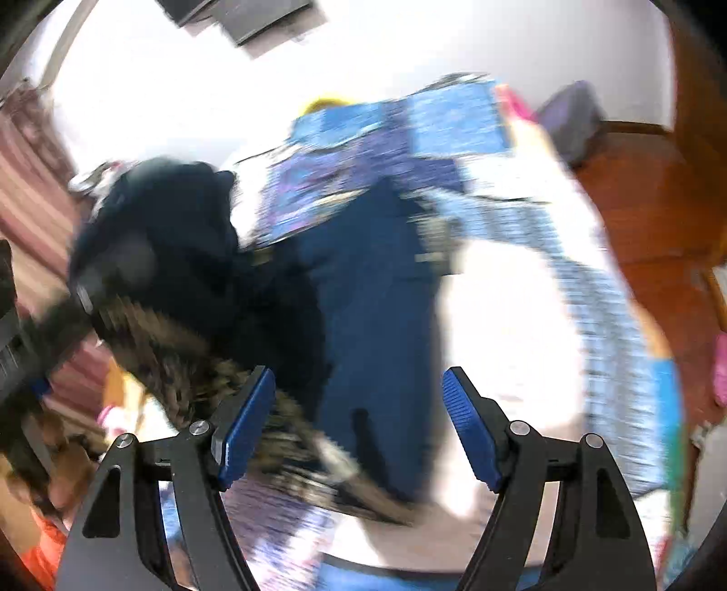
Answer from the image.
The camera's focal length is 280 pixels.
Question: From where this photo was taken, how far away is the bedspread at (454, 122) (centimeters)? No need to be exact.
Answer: Around 44 centimeters

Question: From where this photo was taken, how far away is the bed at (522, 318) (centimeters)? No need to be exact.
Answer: Around 17 centimeters

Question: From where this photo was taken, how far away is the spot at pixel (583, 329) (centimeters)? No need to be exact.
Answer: Around 15 centimeters

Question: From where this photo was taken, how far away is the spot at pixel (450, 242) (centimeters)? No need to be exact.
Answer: Around 22 centimeters

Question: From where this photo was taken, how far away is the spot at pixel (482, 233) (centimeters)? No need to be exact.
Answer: Around 31 centimeters

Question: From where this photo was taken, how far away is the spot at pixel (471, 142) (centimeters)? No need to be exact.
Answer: Around 43 centimeters

